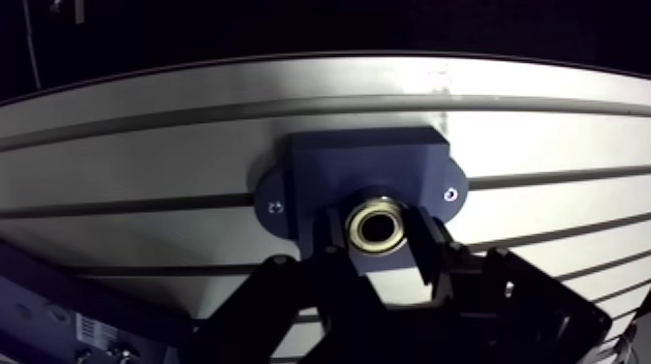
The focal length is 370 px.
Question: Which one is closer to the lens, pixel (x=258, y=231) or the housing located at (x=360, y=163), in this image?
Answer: housing located at (x=360, y=163)

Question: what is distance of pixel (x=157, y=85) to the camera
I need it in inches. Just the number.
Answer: 6.6

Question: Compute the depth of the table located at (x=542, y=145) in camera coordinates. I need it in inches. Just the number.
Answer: 7.8

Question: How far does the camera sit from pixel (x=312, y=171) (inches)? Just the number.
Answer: 6.7

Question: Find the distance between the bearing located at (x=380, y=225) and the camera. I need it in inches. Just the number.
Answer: 7.1

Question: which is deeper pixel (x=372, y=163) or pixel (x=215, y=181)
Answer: pixel (x=215, y=181)

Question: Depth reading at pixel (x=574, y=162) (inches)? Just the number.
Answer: 8.0

